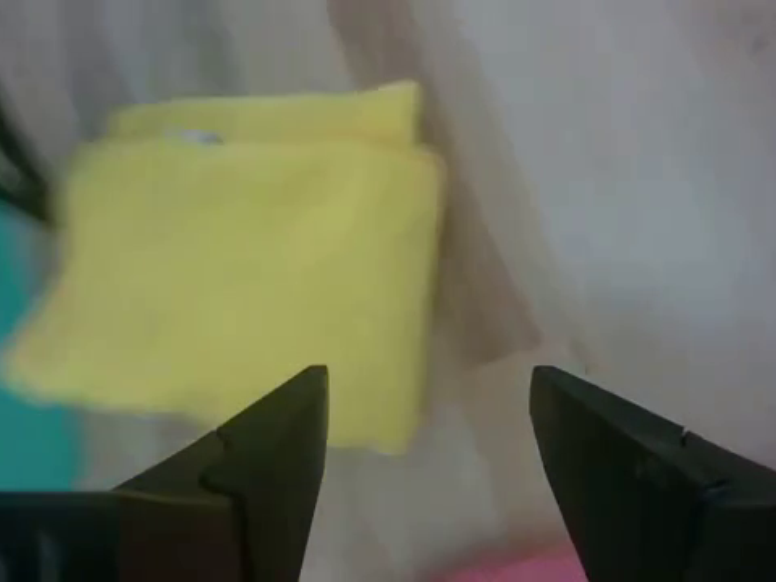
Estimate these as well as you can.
- Is it a move to the right to line the TCP up with the yellow towel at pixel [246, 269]?
- No.
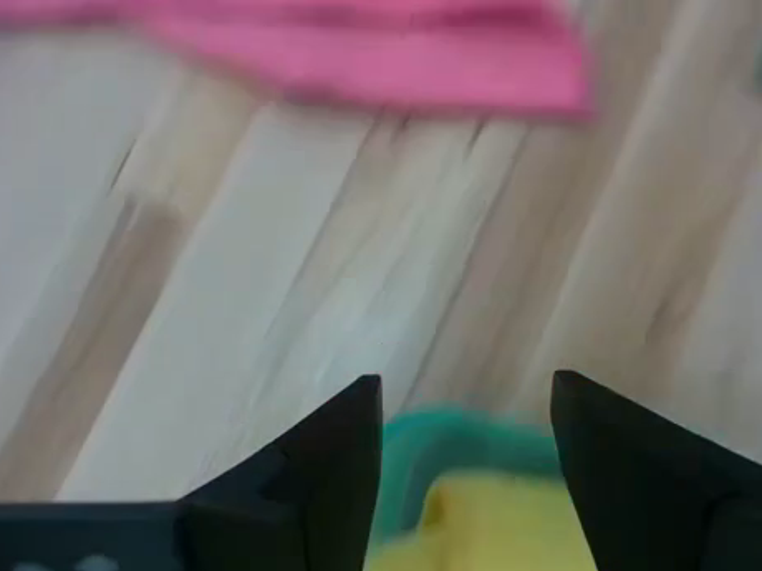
- Is it a move to the right to line the TCP up with the yellow towel at pixel [496, 530]?
- Yes.
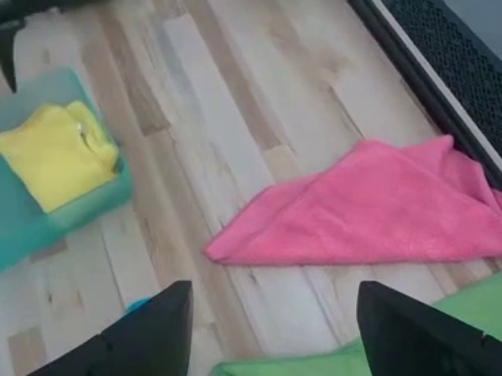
- Is it a move to the right to line the TCP up with the pink towel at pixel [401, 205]?
- Yes.
